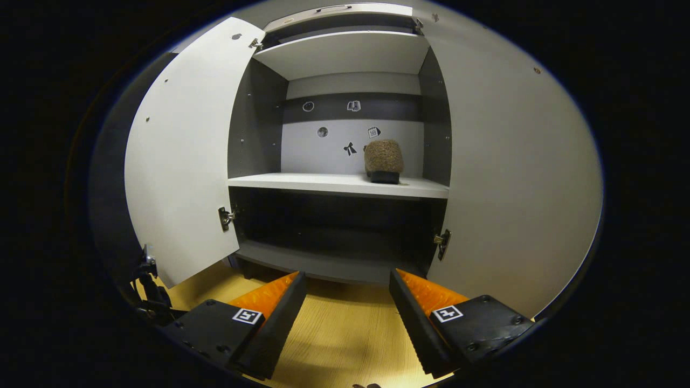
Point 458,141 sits 207mm from the camera.
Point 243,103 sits 339mm from the camera.
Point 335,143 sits 545mm from the camera.
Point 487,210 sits 142mm from the camera.
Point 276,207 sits 571mm from the camera.
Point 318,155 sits 566mm from the camera.
